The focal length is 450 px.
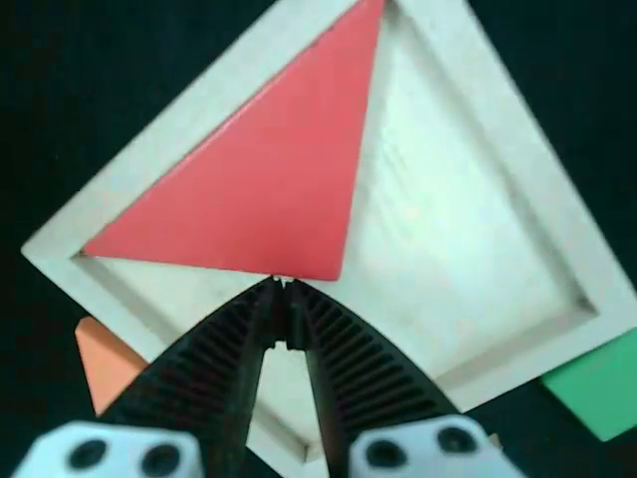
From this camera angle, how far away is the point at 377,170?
0.380 feet

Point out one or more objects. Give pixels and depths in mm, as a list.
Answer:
- square wooden tray [498, 129]: 107 mm
- red triangle [268, 169]: 112 mm

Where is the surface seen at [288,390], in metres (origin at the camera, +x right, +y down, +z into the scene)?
(-0.008, 0.052, 0.148)

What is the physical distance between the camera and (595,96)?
0.373 ft

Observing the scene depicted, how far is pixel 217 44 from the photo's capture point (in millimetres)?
108

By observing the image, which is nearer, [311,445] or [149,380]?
[149,380]

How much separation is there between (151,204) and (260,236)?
0.094ft

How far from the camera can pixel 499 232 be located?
0.401 feet

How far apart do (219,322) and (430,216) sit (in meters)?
0.06

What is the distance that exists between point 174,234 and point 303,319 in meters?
0.04

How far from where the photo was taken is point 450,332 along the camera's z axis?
0.447 ft

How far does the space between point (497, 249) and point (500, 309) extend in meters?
0.02

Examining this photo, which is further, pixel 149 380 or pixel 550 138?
pixel 550 138

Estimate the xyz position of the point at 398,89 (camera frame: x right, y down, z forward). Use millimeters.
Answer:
(20, -34, 107)

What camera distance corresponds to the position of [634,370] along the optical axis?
134mm

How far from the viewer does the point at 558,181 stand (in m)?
0.11

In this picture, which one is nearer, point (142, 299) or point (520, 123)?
point (520, 123)

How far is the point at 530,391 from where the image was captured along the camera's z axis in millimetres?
153
